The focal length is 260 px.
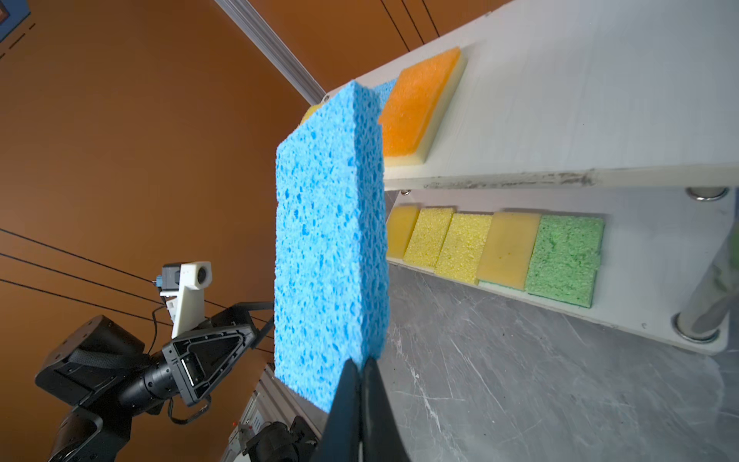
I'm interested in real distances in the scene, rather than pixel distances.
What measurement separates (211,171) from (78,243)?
278 mm

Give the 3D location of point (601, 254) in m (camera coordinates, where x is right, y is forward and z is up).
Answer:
(0.320, 0.343, -0.039)

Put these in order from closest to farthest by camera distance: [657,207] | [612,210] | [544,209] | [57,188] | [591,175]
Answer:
[591,175]
[657,207]
[612,210]
[544,209]
[57,188]

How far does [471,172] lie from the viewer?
19.0cm

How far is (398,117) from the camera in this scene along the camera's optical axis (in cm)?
25.2

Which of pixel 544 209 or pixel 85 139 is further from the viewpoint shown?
pixel 85 139

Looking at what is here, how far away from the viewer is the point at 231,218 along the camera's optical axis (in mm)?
685

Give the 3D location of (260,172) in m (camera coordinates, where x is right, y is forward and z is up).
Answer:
(-0.281, 0.725, 0.133)

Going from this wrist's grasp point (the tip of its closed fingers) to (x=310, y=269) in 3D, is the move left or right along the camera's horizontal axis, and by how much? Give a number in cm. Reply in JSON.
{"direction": "left", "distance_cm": 2.2}

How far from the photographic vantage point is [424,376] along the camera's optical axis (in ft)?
1.572

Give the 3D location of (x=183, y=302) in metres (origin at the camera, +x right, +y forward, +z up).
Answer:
(-0.215, 0.315, -0.090)

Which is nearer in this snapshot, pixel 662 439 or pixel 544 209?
pixel 662 439

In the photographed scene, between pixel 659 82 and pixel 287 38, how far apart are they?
751mm

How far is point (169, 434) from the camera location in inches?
25.36

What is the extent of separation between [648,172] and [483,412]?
407 mm

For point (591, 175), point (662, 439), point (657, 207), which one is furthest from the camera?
point (657, 207)

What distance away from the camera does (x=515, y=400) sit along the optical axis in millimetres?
382

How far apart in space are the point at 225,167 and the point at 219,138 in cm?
6.9

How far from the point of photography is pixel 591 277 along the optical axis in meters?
0.324

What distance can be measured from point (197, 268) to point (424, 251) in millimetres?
379

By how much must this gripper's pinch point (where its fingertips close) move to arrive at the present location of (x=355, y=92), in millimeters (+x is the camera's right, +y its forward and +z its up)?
(-1, 8, 98)

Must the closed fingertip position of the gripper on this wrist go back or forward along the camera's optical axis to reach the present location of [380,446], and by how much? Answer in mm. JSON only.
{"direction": "back", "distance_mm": 36}

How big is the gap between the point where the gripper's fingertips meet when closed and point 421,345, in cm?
46.8

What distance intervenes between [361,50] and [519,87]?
517mm

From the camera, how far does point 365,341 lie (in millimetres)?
88

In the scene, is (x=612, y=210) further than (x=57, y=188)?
No

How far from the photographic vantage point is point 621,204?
35.6 centimetres
